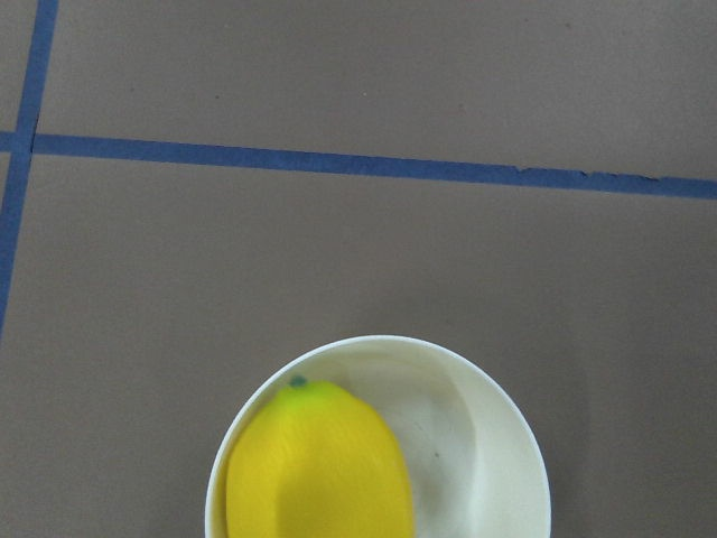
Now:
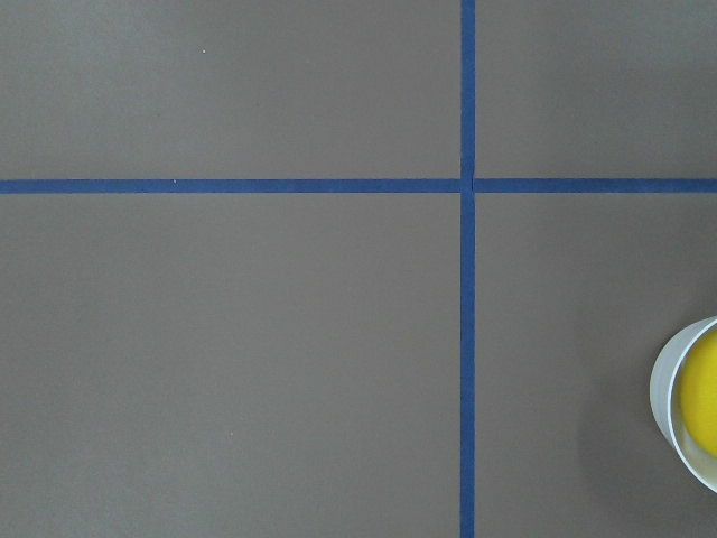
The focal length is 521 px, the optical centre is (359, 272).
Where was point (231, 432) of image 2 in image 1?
out of view
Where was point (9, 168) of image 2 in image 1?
out of view
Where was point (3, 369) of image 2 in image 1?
out of view
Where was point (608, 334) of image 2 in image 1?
[204, 377]
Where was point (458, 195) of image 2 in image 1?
[7, 155]
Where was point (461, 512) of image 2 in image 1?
out of view
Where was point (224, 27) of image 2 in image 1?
out of view
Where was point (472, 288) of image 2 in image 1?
[4, 294]
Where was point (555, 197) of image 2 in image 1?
[148, 169]
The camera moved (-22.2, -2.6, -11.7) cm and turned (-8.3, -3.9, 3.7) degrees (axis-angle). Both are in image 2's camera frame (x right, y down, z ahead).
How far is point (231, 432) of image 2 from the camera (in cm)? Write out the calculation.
Same point in image 1: out of view, so can't triangulate
Depth by eye ≈ 36.6 cm
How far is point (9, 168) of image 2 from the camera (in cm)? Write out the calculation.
Same point in image 1: out of view, so can't triangulate
Depth by eye ≈ 37.3 cm
